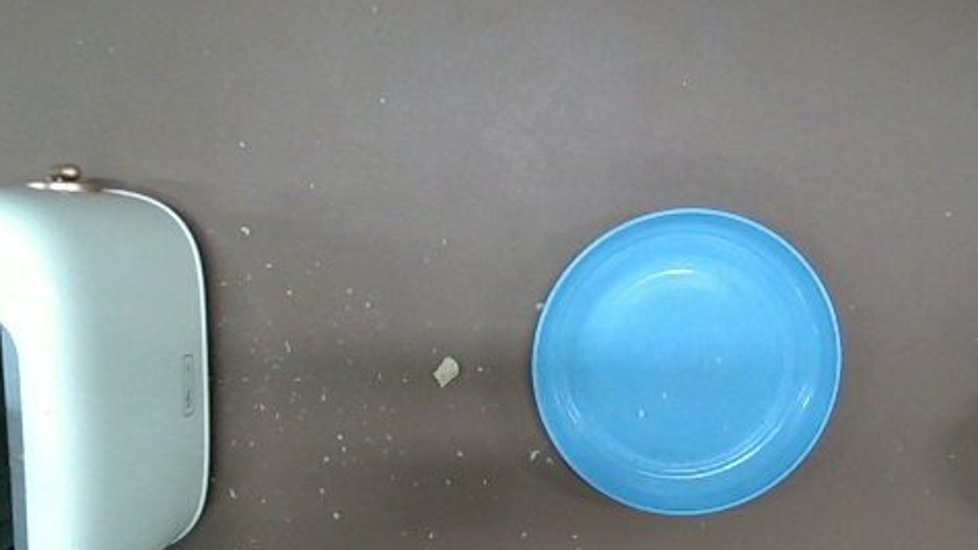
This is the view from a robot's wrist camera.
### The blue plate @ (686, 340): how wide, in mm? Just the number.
199

